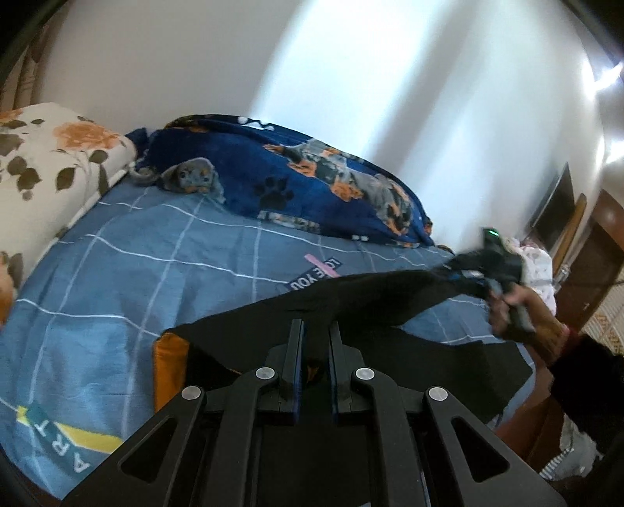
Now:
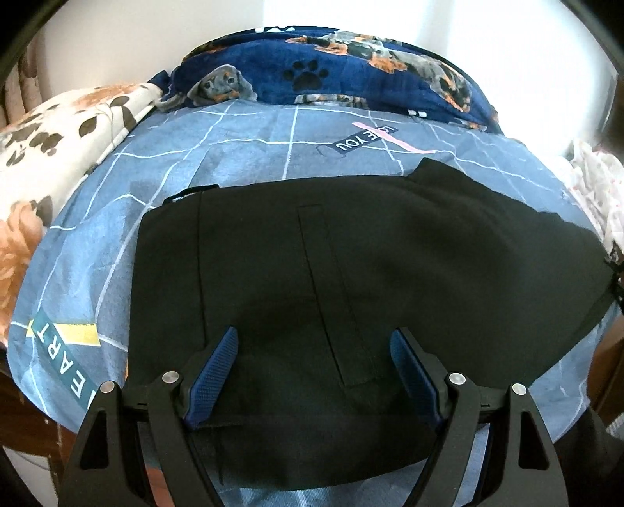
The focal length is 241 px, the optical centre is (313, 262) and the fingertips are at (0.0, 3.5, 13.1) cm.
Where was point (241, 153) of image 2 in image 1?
[214, 285]
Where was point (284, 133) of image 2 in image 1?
[248, 263]
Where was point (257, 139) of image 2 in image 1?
[228, 270]
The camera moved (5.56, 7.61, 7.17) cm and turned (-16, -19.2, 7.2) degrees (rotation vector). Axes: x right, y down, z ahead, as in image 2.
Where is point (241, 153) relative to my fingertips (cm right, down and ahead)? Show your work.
Match in image 1: (214, 285)
Lens distortion: too large to triangulate
Estimated depth ≈ 24.4 cm
Right of the camera ≈ -8.2 cm
Down from the camera ≈ -12.4 cm
Offset = (right, down, depth) - fingertips = (-8.2, -12.4, 24.4) - (0.0, 3.5, 13.1) = (-8.2, -15.9, 11.3) cm
Between the fingers? no
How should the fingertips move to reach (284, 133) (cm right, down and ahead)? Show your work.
Match in image 1: (248, 263)
Lens distortion: too large to triangulate
Estimated depth ≈ 28.2 cm
Right of the camera ≈ -3.8 cm
Down from the camera ≈ -16.9 cm
Offset = (right, down, depth) - fingertips = (-3.8, -16.9, 28.2) - (0.0, 3.5, 13.1) = (-3.8, -20.4, 15.1) cm
Between the fingers? no
